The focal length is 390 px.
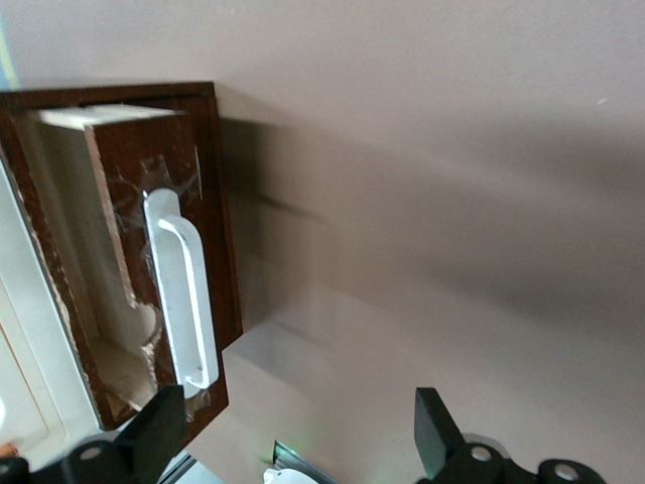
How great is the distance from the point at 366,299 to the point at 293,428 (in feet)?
1.019

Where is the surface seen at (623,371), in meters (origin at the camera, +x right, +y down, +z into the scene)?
(0.234, 0.097, 0.306)

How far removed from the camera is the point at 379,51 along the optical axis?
315mm

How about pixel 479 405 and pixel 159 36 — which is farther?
pixel 159 36

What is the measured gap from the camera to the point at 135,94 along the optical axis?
1.225 ft

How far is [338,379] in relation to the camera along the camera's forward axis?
19.97 inches

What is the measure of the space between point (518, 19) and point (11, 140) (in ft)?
1.251

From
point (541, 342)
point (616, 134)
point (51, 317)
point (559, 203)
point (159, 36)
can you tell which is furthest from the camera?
point (159, 36)

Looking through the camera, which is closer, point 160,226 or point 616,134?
point 616,134

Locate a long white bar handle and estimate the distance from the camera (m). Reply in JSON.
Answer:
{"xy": [181, 297], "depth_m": 0.342}

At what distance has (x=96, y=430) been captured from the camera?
42.4 cm

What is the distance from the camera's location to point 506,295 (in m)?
0.335

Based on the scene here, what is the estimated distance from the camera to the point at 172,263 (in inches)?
12.85

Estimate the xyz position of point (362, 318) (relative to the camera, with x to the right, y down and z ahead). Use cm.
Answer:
(4.1, 7.9, 44.1)

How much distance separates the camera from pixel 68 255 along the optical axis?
0.356 meters

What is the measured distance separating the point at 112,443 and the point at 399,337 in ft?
1.132

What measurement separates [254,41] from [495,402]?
426mm

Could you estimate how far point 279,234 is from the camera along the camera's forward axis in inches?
18.26
